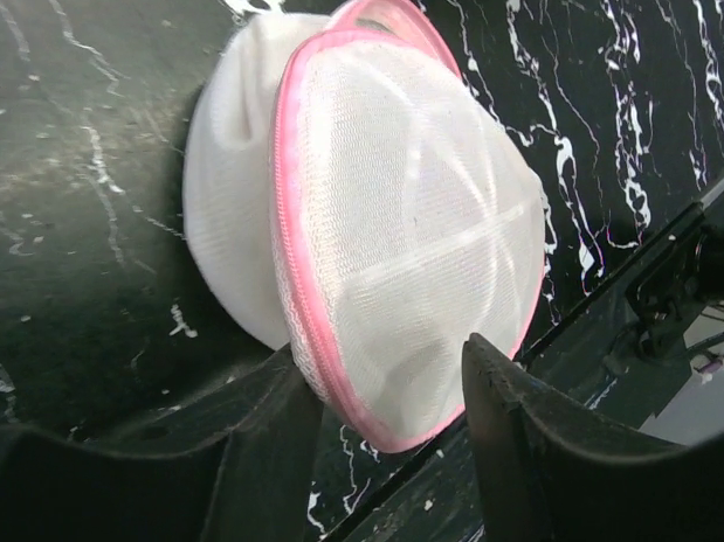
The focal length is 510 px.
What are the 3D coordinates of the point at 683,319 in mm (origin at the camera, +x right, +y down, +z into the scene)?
(268, 40, 398)

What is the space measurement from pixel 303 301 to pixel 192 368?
128 mm

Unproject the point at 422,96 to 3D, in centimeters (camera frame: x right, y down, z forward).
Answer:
(1.8, -5.2, 15.0)

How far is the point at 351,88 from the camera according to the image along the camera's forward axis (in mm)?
134

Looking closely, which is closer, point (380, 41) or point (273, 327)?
point (380, 41)

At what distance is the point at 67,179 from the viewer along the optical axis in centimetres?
20.0

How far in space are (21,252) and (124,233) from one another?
35 mm

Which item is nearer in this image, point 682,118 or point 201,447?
point 201,447

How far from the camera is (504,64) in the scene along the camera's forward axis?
305mm

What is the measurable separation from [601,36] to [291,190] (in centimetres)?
33.4

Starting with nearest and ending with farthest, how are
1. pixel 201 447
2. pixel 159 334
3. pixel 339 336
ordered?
pixel 201 447
pixel 339 336
pixel 159 334

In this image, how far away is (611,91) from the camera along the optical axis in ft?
1.167

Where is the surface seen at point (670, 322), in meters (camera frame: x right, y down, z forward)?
(0.247, 0.042, 0.384)

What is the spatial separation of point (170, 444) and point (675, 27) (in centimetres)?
48.6

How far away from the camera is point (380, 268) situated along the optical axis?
0.432 ft

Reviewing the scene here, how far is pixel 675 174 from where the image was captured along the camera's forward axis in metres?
0.399

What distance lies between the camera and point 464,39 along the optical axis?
0.289 metres

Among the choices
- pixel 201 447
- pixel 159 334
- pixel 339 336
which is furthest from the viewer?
pixel 159 334

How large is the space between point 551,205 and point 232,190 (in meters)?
0.229

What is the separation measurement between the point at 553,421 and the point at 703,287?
0.410 m

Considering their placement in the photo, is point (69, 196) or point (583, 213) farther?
point (583, 213)

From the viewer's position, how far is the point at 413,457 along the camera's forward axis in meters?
0.284

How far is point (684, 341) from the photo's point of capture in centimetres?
41.1
